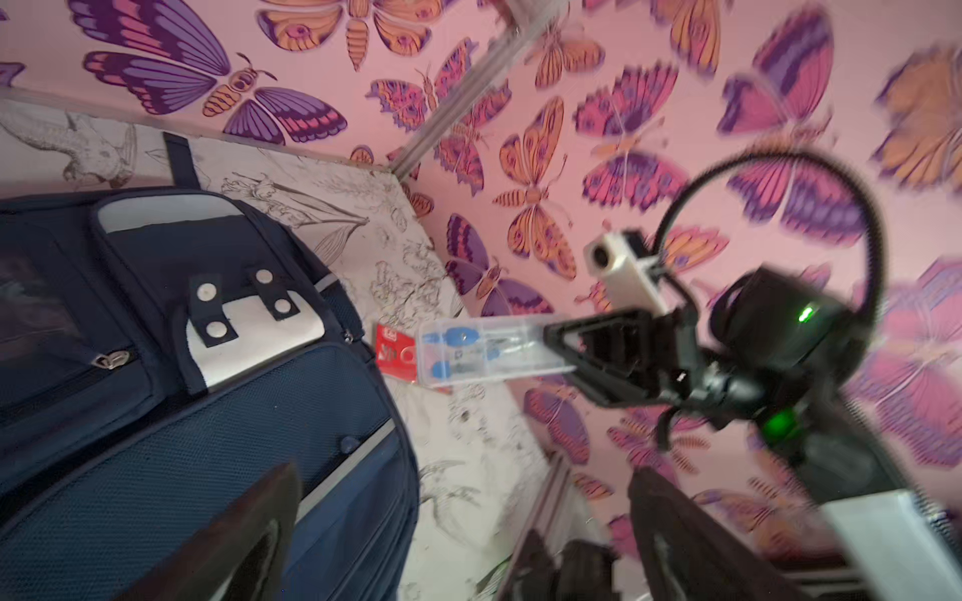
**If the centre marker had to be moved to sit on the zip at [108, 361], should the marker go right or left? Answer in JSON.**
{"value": "left"}

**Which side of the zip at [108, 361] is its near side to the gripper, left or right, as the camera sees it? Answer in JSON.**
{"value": "right"}

